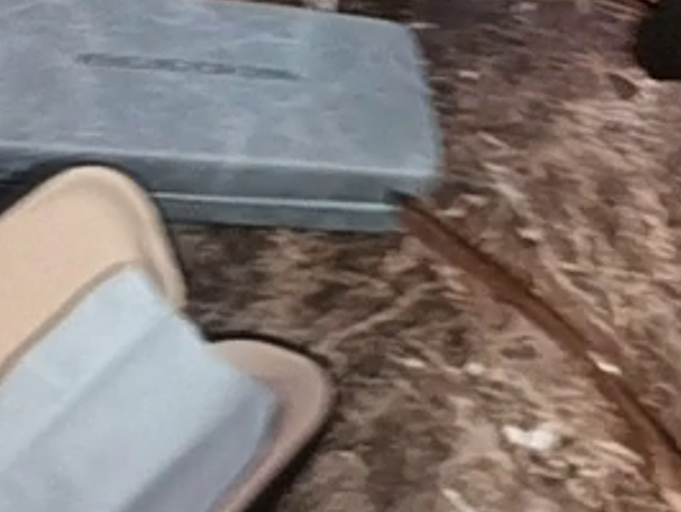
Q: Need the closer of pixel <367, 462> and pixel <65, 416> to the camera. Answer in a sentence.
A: Pixel <65, 416> is nearer.
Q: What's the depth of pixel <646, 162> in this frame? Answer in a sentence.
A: I'd say 13.8 inches.
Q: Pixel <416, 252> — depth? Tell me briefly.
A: Depth: 11.5 inches.
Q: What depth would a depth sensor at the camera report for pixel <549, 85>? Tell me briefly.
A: 14.0 inches or so.
